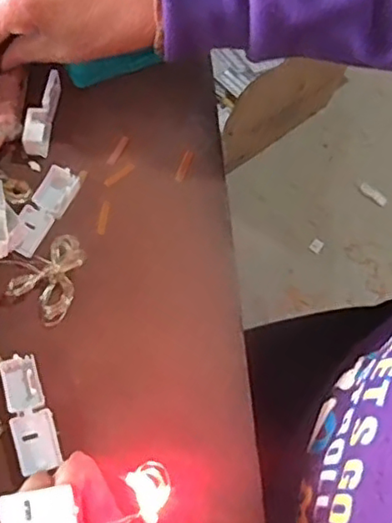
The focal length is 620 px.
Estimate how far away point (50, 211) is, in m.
0.35
